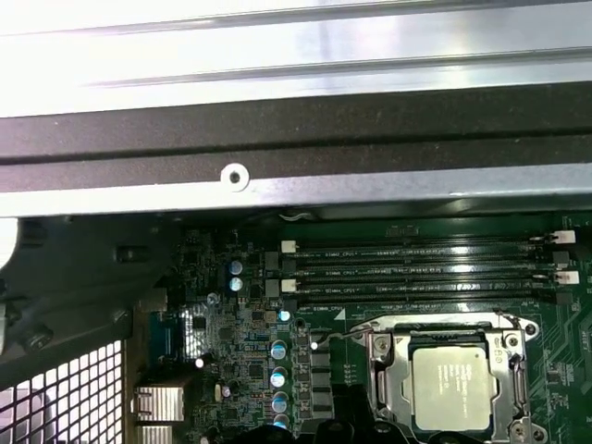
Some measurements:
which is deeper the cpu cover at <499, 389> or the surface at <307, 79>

the surface at <307, 79>

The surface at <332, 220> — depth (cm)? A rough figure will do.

about 21 cm

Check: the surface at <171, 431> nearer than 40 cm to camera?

yes

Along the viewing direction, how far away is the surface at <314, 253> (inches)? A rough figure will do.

about 8 in

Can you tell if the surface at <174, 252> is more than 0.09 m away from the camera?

yes

